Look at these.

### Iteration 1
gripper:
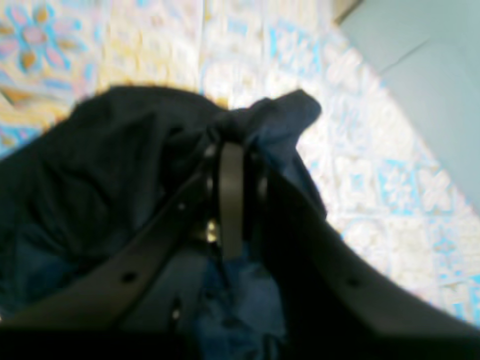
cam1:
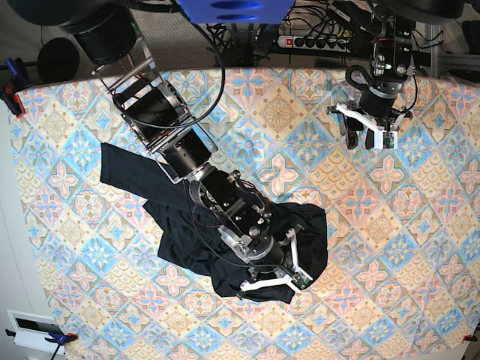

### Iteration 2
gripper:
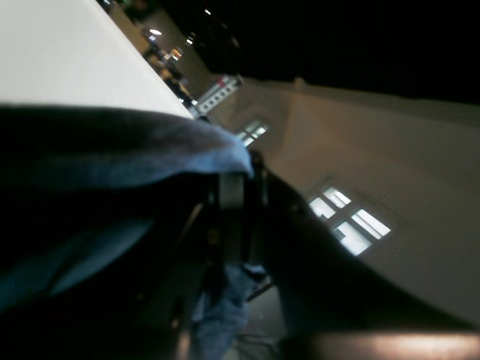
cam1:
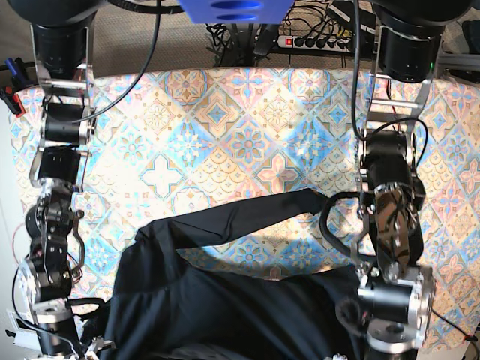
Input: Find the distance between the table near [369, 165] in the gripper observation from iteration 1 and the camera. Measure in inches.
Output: 14.8 inches.
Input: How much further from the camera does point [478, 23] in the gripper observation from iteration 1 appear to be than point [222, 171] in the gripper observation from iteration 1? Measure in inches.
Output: 9.2 inches.
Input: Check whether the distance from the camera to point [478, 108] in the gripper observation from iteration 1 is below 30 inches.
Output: Yes.
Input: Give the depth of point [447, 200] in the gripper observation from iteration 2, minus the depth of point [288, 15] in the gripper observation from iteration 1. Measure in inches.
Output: 56.0 inches.
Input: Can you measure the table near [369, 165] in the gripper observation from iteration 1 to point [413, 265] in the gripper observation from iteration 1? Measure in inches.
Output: 5.7 inches.
